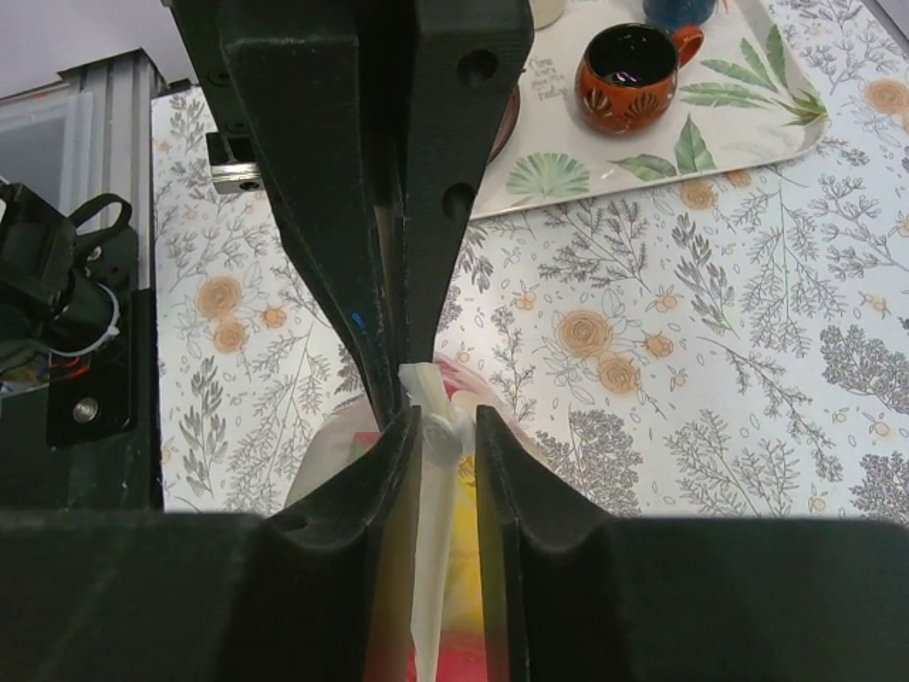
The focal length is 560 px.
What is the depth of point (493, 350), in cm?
42.8
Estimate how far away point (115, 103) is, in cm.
58.2
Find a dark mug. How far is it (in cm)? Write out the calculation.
Position in the image: (627, 81)
Edge pixels: (600, 129), (654, 27)
Span in the image = √((654 - 600)² + (129 - 27)²) = 115 px
Real span ≈ 9.0 cm
Distance = focal length × real span / span in the image = 560 × 9.0 / 115 = 43.8 cm
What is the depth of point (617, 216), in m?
0.464
